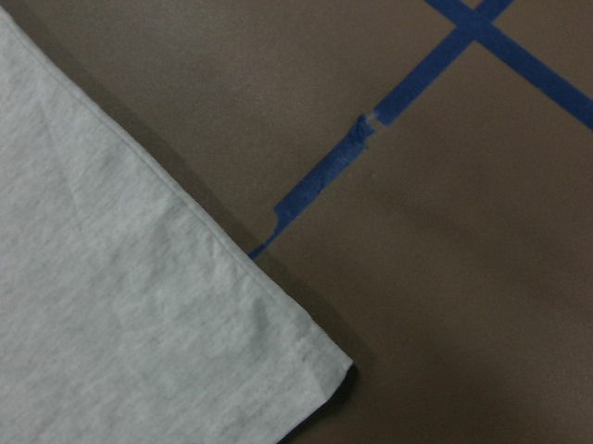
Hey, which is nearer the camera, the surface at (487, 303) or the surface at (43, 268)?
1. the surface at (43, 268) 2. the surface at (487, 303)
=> 2.
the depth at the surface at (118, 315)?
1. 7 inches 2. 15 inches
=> 1.
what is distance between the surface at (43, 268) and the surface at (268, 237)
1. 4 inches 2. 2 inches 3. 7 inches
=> 1.
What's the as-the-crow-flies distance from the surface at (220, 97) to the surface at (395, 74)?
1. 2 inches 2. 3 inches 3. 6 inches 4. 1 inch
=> 2.
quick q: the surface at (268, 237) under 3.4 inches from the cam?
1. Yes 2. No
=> 2.
